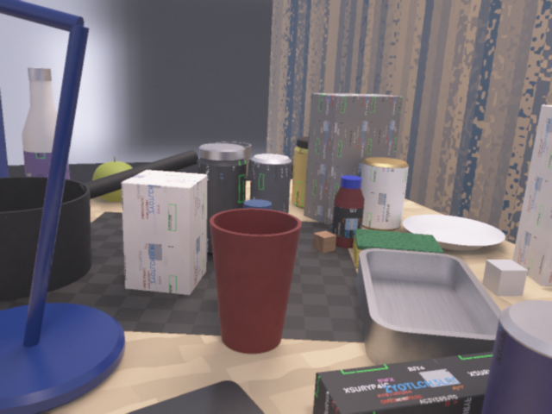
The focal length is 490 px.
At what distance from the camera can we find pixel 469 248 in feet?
2.360

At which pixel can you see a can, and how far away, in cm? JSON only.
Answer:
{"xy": [383, 192], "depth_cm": 77.7}

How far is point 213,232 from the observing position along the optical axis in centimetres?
41.4

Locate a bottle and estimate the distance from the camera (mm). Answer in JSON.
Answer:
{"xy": [348, 210], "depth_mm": 695}

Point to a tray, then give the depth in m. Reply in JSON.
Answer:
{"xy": [422, 304], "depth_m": 0.538}

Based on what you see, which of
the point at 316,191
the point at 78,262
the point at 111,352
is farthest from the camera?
the point at 316,191

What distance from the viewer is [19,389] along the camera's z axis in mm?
346

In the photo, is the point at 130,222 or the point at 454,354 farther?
the point at 130,222

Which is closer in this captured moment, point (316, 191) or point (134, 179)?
point (134, 179)

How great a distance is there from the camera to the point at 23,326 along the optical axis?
0.427 meters

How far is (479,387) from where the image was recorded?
1.108 ft

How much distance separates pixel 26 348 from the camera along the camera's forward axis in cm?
39.4

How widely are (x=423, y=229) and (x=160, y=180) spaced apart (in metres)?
0.454

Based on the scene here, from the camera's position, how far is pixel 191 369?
0.409 meters

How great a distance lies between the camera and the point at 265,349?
437mm

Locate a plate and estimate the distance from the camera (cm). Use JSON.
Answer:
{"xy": [454, 231], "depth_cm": 80.1}

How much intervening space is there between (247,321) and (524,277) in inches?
13.84

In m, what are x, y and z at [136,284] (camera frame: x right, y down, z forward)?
(-0.155, 0.086, 0.545)

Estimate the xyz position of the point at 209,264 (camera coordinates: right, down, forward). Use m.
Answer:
(-0.086, 0.074, 0.628)

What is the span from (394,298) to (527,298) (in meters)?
0.163

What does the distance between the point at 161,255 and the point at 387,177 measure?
39.5 cm
